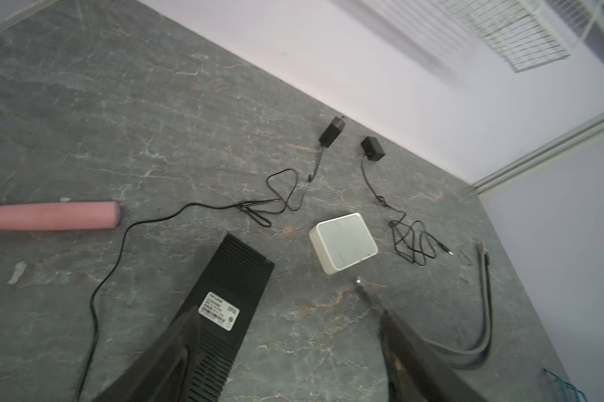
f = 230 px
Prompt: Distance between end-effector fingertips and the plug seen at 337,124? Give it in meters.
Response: 0.417 meters

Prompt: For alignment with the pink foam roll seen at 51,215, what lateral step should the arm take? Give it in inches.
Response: 7.9 inches to the left

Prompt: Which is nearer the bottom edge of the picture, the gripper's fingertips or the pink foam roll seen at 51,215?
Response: the gripper's fingertips

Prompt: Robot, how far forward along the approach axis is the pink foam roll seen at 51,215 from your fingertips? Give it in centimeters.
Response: 11.2 centimeters

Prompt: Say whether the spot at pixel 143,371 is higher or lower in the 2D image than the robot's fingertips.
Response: lower

